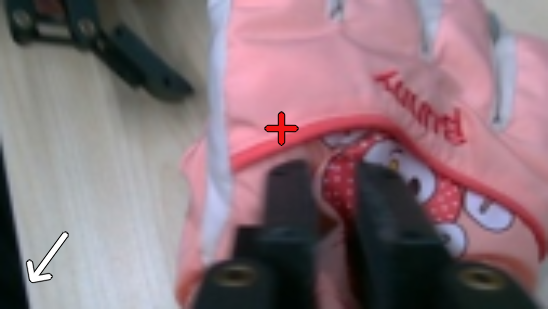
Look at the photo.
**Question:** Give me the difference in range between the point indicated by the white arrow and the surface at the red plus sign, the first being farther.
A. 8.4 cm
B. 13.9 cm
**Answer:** A

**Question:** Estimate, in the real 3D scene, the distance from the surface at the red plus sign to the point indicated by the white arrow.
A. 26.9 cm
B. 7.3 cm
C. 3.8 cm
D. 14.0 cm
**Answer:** D

